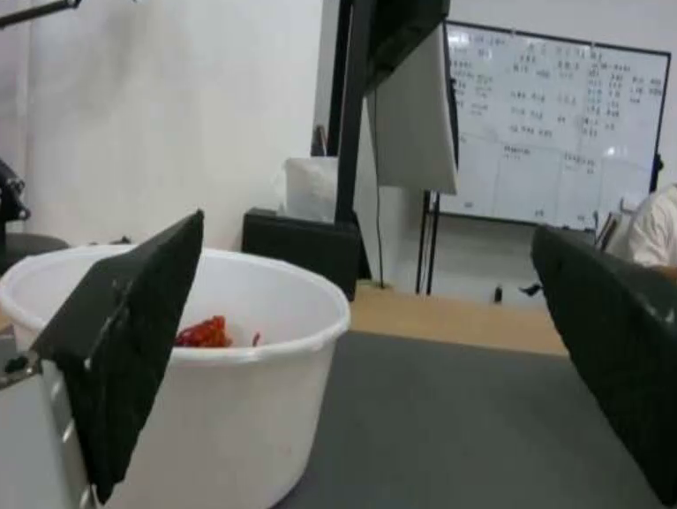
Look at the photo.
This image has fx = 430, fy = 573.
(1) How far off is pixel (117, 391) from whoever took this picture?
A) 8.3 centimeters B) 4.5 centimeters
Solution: A) 8.3 centimeters
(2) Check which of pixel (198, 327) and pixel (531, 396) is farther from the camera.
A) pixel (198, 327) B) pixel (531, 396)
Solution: B) pixel (531, 396)
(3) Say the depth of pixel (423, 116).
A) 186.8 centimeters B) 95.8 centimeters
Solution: A) 186.8 centimeters
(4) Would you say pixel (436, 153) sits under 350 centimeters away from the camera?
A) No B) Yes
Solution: B) Yes
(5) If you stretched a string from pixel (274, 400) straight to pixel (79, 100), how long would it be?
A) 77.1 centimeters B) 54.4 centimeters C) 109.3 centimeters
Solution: A) 77.1 centimeters
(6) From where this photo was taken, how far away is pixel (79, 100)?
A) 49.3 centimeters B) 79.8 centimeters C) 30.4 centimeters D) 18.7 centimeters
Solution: B) 79.8 centimeters
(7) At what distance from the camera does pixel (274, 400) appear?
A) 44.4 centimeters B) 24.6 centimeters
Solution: B) 24.6 centimeters
